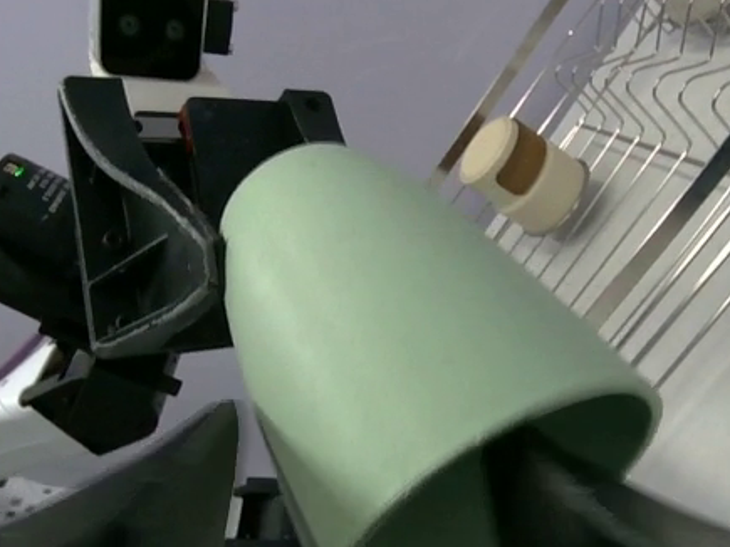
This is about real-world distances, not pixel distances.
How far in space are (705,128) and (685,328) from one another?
174mm

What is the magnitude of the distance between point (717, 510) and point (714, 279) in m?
0.15

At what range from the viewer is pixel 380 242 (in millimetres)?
143

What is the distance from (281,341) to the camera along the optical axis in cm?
13.8

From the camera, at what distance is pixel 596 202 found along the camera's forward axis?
581 millimetres

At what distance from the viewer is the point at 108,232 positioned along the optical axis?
22.6 centimetres

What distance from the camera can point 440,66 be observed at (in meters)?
0.70

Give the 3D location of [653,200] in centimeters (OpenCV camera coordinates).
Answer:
(22.6, -5.7, 52.0)

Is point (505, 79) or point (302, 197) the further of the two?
point (505, 79)

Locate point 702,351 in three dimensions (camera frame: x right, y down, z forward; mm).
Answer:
(211, 49, 409)

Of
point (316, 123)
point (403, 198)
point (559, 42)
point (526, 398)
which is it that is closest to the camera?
point (526, 398)

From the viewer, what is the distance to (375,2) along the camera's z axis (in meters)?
0.67

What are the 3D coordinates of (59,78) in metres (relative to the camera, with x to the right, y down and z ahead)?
(-0.285, -0.182, 0.625)

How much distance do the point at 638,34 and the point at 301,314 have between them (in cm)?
58.2

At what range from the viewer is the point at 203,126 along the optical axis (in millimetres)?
255

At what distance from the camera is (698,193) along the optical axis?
0.33 metres

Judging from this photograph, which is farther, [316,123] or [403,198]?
[316,123]

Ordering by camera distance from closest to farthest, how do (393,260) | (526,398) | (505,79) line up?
(526,398) → (393,260) → (505,79)

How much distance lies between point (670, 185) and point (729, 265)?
10.7 centimetres

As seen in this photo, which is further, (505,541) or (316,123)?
(316,123)

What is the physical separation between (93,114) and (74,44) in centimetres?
45.9

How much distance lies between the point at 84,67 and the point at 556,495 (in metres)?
0.65

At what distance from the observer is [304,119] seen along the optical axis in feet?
0.89
